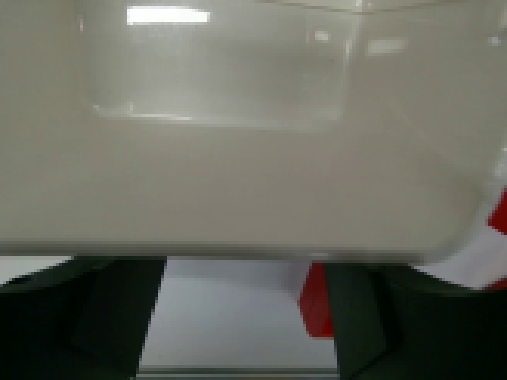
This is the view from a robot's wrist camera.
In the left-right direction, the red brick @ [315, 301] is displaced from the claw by 4.3cm right.
